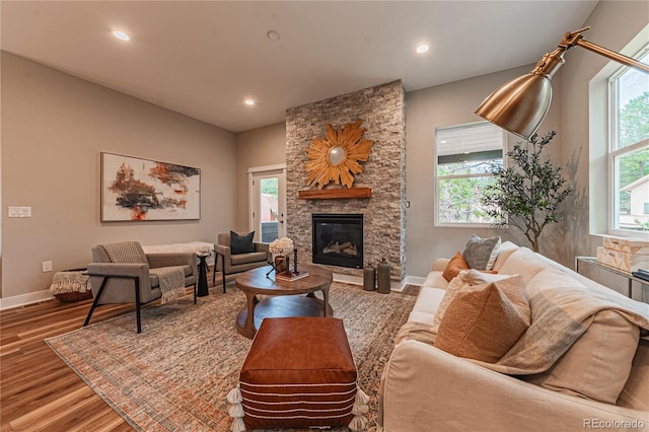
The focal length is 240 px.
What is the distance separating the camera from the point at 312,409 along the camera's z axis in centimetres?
115

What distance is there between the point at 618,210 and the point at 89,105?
6506mm

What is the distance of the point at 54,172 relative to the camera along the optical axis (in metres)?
3.22

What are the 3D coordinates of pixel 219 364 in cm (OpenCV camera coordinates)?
(-79, 112, 182)

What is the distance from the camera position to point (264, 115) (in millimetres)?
4816

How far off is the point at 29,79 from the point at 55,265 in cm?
238

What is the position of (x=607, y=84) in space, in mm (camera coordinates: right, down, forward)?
(2755, -1277, 2355)

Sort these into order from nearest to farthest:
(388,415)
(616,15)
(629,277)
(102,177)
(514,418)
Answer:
1. (514,418)
2. (388,415)
3. (629,277)
4. (616,15)
5. (102,177)

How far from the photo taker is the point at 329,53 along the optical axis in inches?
116

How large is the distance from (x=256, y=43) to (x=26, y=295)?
4172 mm

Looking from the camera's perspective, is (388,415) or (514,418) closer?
(514,418)

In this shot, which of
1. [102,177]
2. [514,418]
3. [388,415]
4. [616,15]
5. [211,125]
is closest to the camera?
[514,418]

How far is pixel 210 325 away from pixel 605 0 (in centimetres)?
472

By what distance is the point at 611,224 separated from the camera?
2.32 m

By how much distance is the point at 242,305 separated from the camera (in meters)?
2.95

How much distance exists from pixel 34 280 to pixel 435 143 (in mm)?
5802

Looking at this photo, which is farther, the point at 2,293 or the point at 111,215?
the point at 111,215

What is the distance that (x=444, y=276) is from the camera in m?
2.45

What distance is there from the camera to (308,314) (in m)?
2.52

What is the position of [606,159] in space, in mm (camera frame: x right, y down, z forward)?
(2759, -550, 2367)

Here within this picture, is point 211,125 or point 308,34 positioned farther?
point 211,125

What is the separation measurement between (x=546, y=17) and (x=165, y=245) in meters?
5.88

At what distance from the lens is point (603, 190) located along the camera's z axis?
7.82ft
